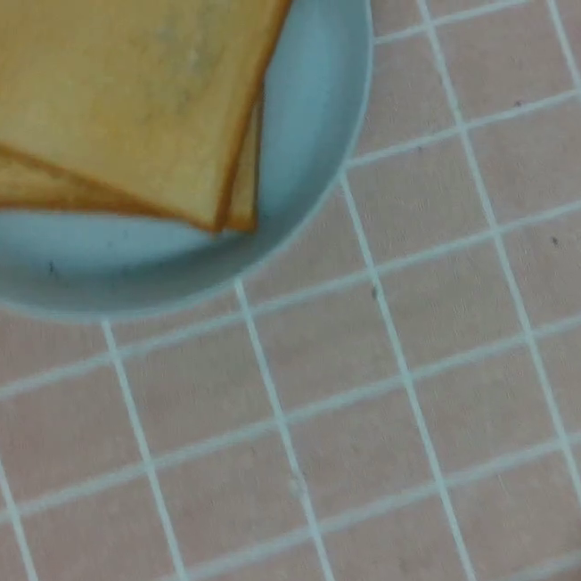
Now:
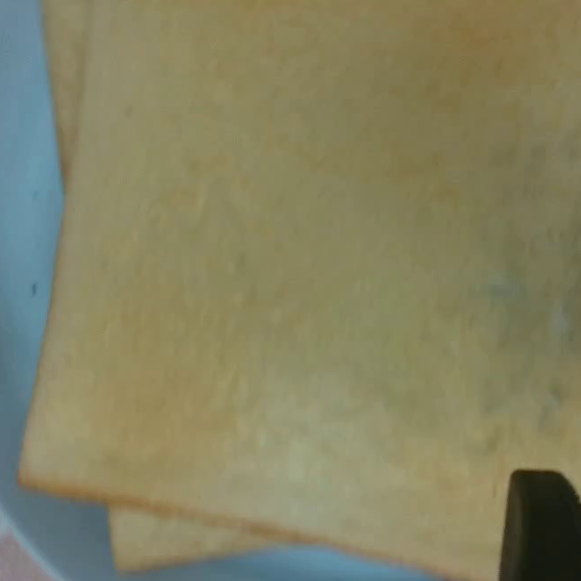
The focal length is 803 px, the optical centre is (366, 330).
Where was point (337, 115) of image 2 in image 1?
out of view
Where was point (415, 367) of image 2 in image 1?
[112, 75]
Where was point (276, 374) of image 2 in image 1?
[30, 69]
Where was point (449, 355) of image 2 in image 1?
[132, 71]
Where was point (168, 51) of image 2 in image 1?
out of view
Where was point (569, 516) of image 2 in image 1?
on the gripper
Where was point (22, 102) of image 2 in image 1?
out of view
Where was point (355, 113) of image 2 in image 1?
out of view
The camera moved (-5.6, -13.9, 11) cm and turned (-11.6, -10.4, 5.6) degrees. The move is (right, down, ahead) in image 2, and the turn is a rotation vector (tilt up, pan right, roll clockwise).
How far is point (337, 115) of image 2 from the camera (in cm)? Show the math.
Match in image 1: out of view, so can't triangulate
Depth by eye ≈ 14.5 cm
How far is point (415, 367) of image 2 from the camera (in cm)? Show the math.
Match in image 1: (112, 75)
Lens distortion: small
With the camera's turn undone = (112, 75) rotated by (11.6, 10.4, -5.6) degrees = (218, -82)
Parallax in y = -82 - 367 = -449 px
Pixels from centre = -82 - 330 = -412 px
Depth = (focal length × move down - pixels from centre × move ahead) / parallax = (803 × (-13.9) - (-412) × 11) / (-449) = (-11161.7 - (-4532)) / (-449) = -6629.7 / (-449) = 14.8 cm
